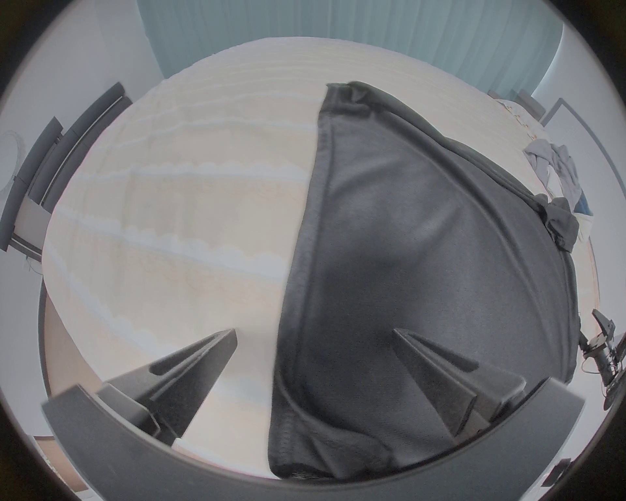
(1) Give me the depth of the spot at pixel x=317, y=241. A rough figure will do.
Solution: 4 inches
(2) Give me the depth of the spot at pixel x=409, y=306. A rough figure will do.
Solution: 4 inches
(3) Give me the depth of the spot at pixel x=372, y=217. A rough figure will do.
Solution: 5 inches
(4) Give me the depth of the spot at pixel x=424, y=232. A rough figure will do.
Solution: 4 inches
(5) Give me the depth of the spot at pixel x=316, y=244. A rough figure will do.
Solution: 4 inches
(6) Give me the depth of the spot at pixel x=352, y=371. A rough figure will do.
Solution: 3 inches
